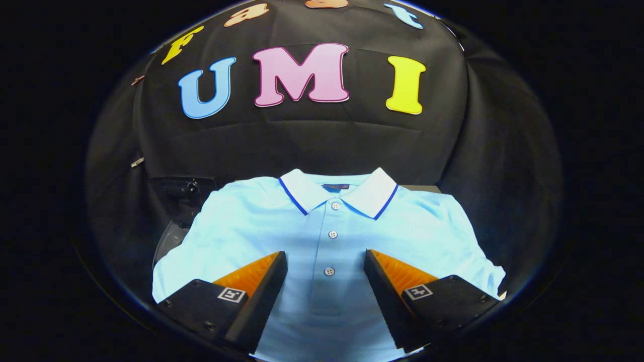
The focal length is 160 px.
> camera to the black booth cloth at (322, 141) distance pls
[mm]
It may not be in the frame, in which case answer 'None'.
629
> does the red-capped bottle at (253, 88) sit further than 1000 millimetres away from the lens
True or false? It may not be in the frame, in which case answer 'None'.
None
